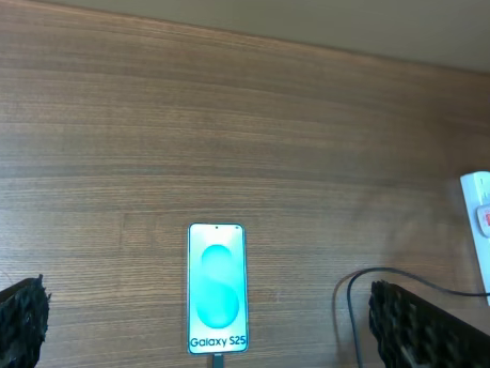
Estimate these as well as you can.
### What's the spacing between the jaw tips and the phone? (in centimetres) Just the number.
33

